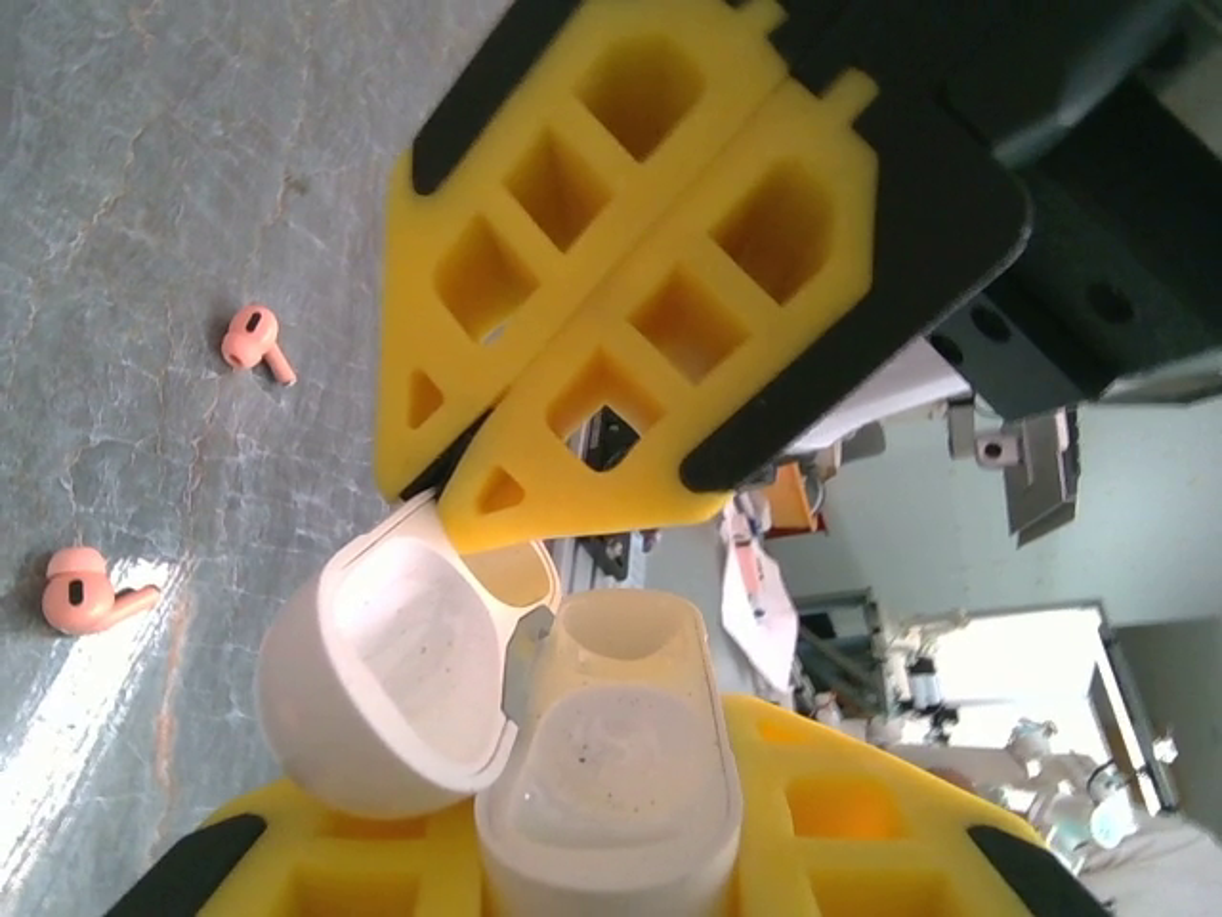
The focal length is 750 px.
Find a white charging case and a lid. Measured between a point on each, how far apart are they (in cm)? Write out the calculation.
White charging case: at (608, 767), depth ≈ 5.8 cm
Lid: at (384, 669), depth ≈ 5.7 cm
Difference across the image ≈ 1.9 cm
Depth difference = 5.8 - 5.7 = 0.1 cm
Total distance = sqrt(difference across the image^2 + depth difference^2) = sqrt(1.9^2 + 0.1^2) = 1.9 cm
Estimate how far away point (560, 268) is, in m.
0.075
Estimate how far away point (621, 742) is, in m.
0.060
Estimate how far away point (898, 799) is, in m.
0.063
